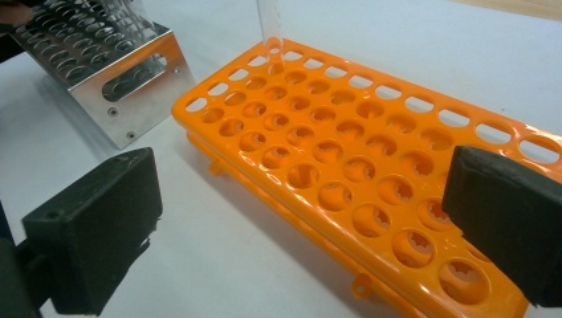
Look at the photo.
Q1. How far from the camera would you say pixel (286,202) is?
A. 161 millimetres
B. 78 millimetres
A1. A

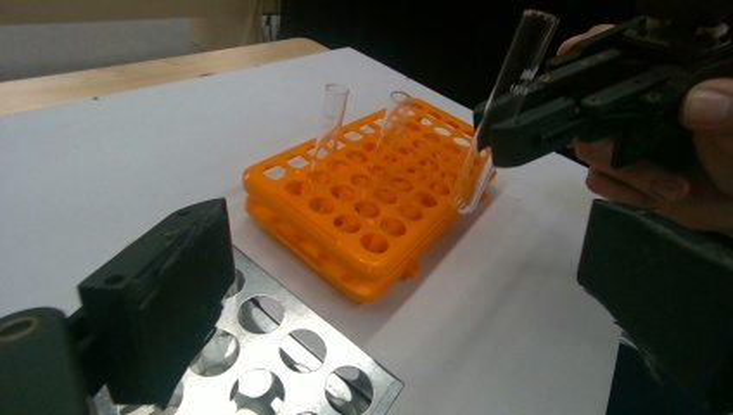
Q2. How far from the camera would you say pixel (497,358) is?
A. 250 millimetres
B. 126 millimetres
C. 499 millimetres
D. 63 millimetres
A2. A

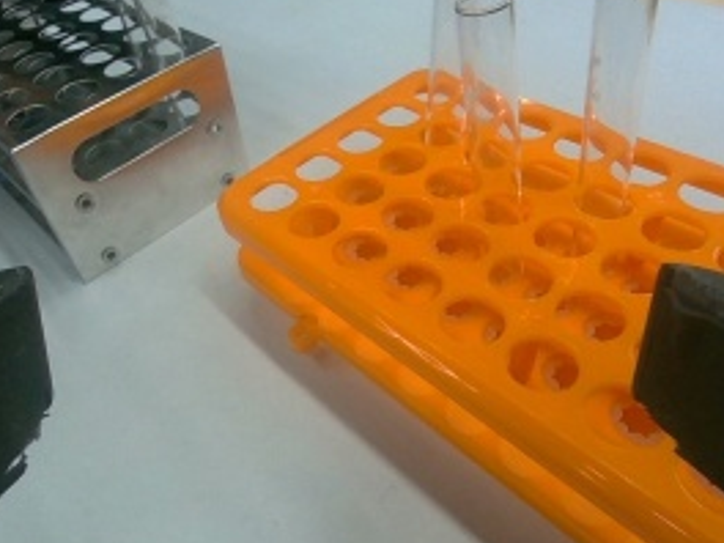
Q3. How far from the camera would you say pixel (50,484) is?
A. 195 millimetres
B. 132 millimetres
A3. A

